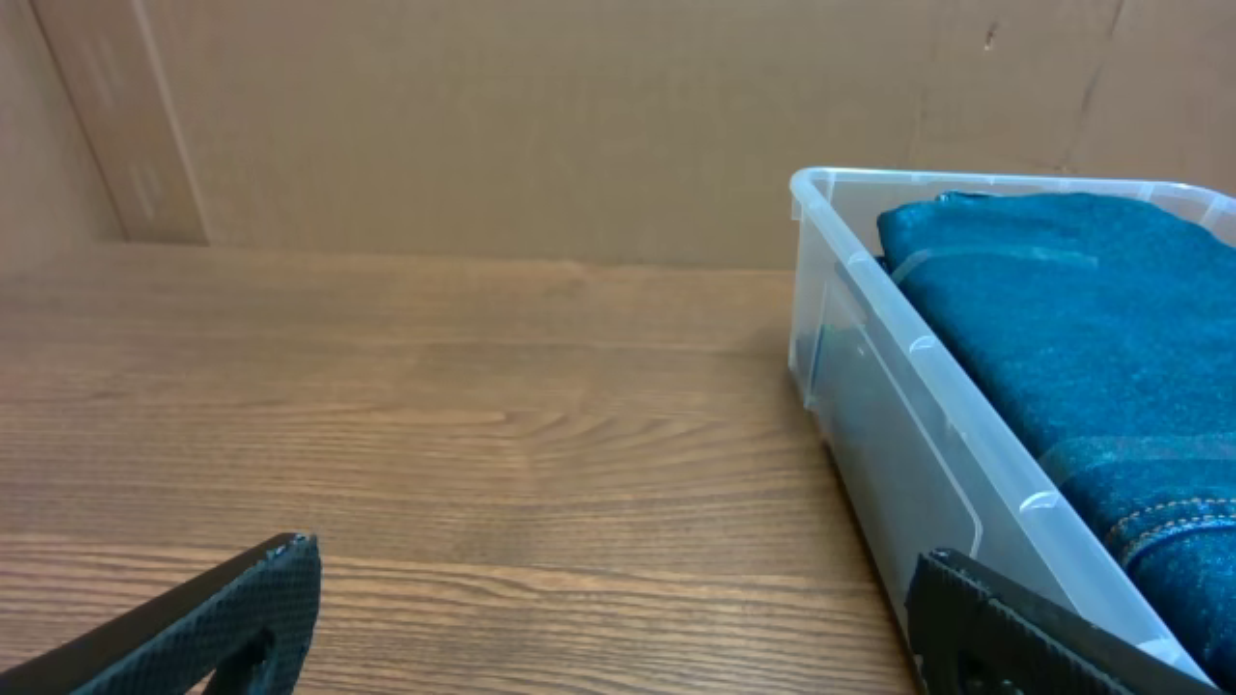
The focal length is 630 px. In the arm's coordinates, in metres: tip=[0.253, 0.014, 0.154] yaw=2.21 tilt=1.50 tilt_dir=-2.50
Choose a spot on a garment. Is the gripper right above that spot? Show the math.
Garment: at (1070, 288)
Spot straight below the gripper: below the image
Gap right in the image ≈ 0.209 m
Gap up in the image ≈ 0.197 m
Image right, in the arm's axes = (cos(yaw), sin(yaw)) = (cos(2.21), sin(2.21)) = (-0.597, 0.803)
Image up, in the arm's axes = (-sin(yaw), cos(yaw)) = (-0.803, -0.597)
Move = gap right × image right + gap up × image up = 0.209 × (-0.597, 0.803) + 0.197 × (-0.803, -0.597) = (-0.283, 0.050) m
Target = tip + move = (0.253, 0.014) + (-0.283, 0.050) = (-0.030, 0.064) m
Distance to move = √((-0.283)² + 0.050²) = 0.287 m
Lined up (within 0.02 m)? 0.287 ≥ 0.02, so no
